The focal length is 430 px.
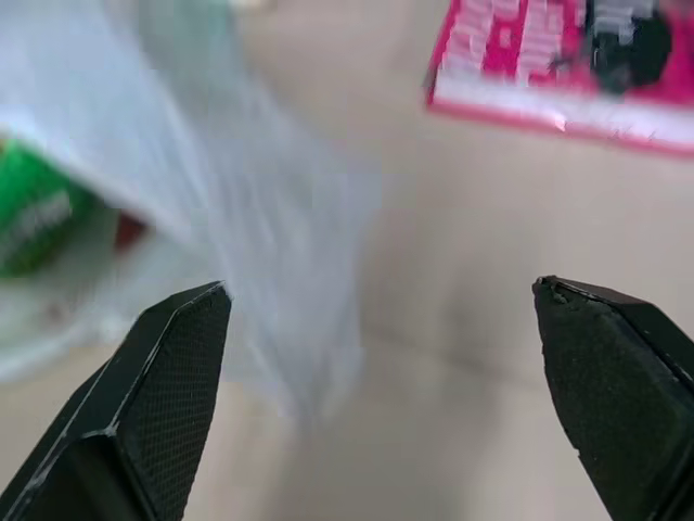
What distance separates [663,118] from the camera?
0.205m

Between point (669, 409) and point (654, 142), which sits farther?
point (654, 142)

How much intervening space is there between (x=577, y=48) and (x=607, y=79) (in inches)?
1.05

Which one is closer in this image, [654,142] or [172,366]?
[172,366]

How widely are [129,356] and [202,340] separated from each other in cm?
1.9

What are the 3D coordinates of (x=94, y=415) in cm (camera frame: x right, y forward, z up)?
(-3.3, 5.6, -2.1)

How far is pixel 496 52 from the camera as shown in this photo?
230 millimetres

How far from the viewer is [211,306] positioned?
3.49 inches

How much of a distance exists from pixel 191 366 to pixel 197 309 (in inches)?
0.42

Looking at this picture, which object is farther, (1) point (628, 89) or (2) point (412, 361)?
(1) point (628, 89)

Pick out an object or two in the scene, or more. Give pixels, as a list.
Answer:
- plastic bag (271, 249)

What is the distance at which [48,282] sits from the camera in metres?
0.174

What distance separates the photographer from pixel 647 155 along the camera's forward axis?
0.719 ft

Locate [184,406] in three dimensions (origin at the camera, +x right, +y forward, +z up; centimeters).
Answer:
(-2.7, 7.2, -2.5)

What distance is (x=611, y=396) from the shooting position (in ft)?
0.230

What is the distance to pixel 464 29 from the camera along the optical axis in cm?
24.1

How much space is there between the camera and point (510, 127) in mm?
230
